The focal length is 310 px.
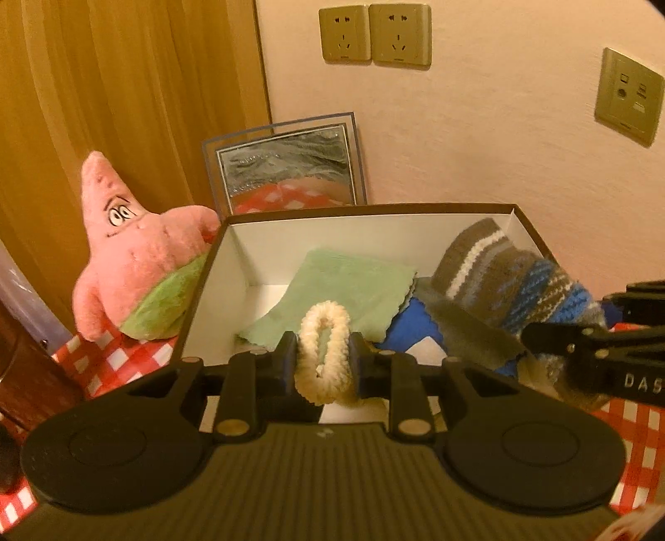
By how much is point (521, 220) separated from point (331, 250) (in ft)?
0.752

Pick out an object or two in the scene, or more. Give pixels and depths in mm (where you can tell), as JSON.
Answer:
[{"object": "box", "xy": [207, 286], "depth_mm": 281}, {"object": "cream fluffy scrunchie", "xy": [325, 354]}, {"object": "green cloth", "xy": [349, 286], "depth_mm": 335}, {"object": "pink star plush", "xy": [137, 258], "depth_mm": 295}]

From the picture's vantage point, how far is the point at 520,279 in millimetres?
155

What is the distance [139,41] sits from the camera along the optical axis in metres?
0.284

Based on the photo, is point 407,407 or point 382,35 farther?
point 382,35

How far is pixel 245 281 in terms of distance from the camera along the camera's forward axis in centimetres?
38.5

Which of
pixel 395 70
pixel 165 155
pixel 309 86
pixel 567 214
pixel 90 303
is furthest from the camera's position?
pixel 309 86

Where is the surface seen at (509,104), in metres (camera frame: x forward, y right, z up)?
(0.284, 0.219, 0.189)

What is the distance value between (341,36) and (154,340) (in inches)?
19.31

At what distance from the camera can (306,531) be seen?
0.034 metres

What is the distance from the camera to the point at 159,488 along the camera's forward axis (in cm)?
3.8

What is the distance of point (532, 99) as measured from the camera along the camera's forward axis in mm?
260

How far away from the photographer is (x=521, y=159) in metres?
0.314

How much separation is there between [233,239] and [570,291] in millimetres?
332

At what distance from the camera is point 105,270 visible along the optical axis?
0.937 feet

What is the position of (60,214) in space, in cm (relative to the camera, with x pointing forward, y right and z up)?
(30.2, -35.5, 6.7)

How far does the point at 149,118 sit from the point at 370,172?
35.8 cm

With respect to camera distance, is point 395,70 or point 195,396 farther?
point 395,70
